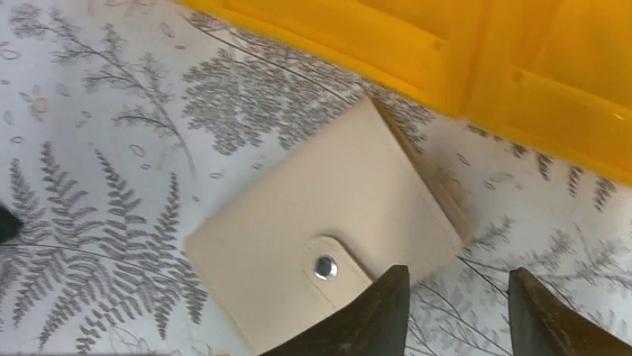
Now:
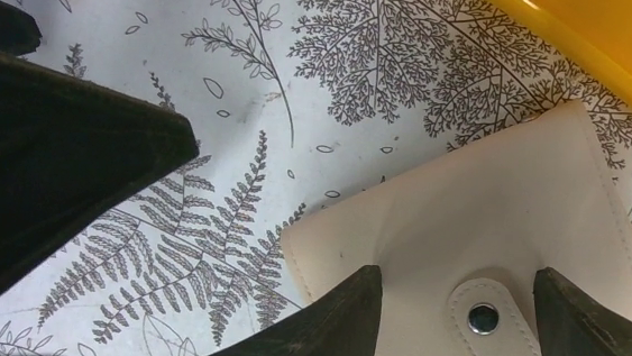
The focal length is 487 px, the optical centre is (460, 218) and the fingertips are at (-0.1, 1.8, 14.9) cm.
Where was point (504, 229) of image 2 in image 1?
[333, 200]
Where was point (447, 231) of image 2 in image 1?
[293, 210]
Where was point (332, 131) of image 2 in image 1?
[219, 162]
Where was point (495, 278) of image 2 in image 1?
[329, 235]
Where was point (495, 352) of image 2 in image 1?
[339, 290]
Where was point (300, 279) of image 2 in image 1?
[201, 272]
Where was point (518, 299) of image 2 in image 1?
[349, 248]
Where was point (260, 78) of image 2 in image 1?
[166, 136]
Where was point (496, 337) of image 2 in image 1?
[337, 279]
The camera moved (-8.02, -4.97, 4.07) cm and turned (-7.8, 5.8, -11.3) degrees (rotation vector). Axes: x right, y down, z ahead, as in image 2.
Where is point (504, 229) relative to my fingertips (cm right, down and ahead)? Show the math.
Match in image 1: (333, 200)
Lens distortion: small
Corrected for the turn = (333, 200) rotated by (7.8, -5.8, 11.3) degrees = (289, 101)
Shift in x = 289 - 504 = -215 px
Pixels from centre = 289 - 460 = -171 px
Depth = (focal length * move right - pixels from centre * move ahead) / shift = (487 * (-8.02) - (-171) * 4.07) / (-215) = (-3905.74 - (-695.97)) / (-215) = -3209.77 / (-215) = 14.9 cm
Right of the camera = (x - centre x) * depth / focal length = (504 - 460) * 14.9 / 487 = 1.3 cm
Down from the camera = (y - centre y) * depth / focal length = (229 - 218) * 14.9 / 487 = 0.3 cm
Offset = (right, down, depth) - fingertips = (1.3, 0.3, 14.9) - (-0.1, 1.8, 14.9) = (1.4, -1.5, 0.0) cm
Between the fingers? maybe
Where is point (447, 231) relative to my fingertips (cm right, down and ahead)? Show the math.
Match in image 1: (293, 210)
Lens distortion: small
Corrected for the turn = (293, 210) rotated by (7.8, -5.8, 11.3) degrees = (245, 102)
Shift in x = 245 - 447 = -202 px
Pixels from centre = 245 - 460 = -215 px
Depth = (focal length * move right - pixels from centre * move ahead) / shift = (487 * (-8.02) - (-215) * 4.07) / (-202) = (-3905.74 - (-875.05)) / (-202) = -3030.69 / (-202) = 15.0 cm
Right of the camera = (x - centre x) * depth / focal length = (447 - 460) * 15.0 / 487 = -0.4 cm
Down from the camera = (y - centre y) * depth / focal length = (231 - 218) * 15.0 / 487 = 0.4 cm
Offset = (right, down, depth) - fingertips = (-0.4, 0.4, 15.0) - (-0.1, 1.8, 14.9) = (-0.3, -1.4, 0.1) cm
Between the fingers? maybe
